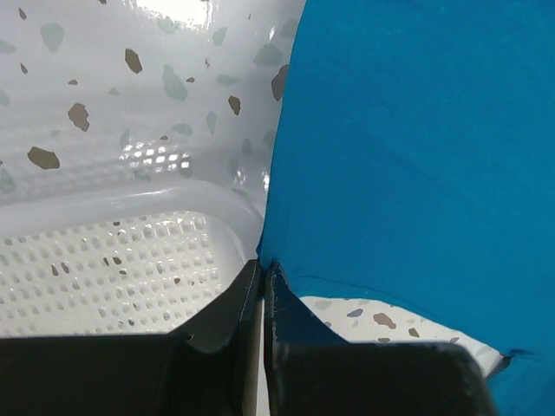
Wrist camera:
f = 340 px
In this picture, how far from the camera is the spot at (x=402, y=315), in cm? Approximately 32.8 cm
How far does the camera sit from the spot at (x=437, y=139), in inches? Approximately 9.9 in
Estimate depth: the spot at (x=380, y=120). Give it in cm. Approximately 23.7 cm
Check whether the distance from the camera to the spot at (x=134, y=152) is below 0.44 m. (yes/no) Yes
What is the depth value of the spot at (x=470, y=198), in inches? Approximately 10.9 in
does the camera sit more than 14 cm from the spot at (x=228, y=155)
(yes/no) Yes
